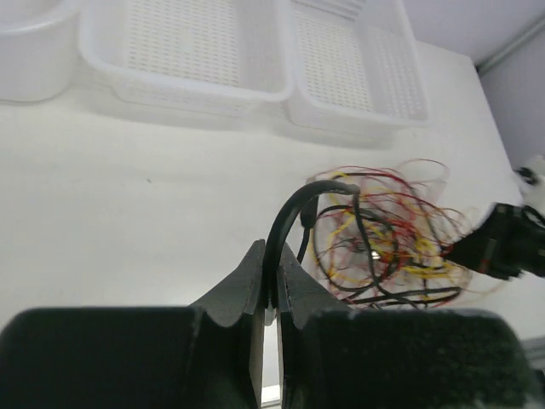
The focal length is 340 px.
Prompt: Given the surface at (376, 69) and the surface at (71, 45), return the one farther from the camera.
Response: the surface at (376, 69)

Prompt: How far does the surface at (52, 199) lie from the point of view of this shot? Report lengths in inches.
Response: around 16.1 inches

Prompt: What depth would a depth sensor at the camera report for the surface at (304, 116)? Report lengths in inches.
Response: around 21.0 inches

Prompt: If I'm looking through this camera, how far away is the surface at (291, 128)? Report lengths in inches.
Response: around 22.8 inches

Prompt: Camera distance of the surface at (499, 122)? Report lengths in inches.
Response: around 34.9 inches

Prompt: Depth to the surface at (64, 233), please. Report lengths in inches.
Response: around 15.8 inches

